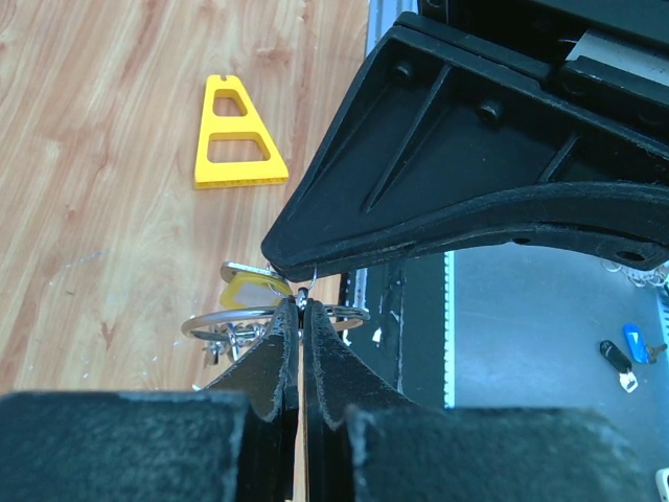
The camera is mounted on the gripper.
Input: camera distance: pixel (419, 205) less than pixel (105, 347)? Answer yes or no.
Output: yes
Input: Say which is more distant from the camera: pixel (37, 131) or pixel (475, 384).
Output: pixel (475, 384)
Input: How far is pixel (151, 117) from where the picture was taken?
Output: 44.3 cm
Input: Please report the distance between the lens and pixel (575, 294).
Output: 58.8 cm
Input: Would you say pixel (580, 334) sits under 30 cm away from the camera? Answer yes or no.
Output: no
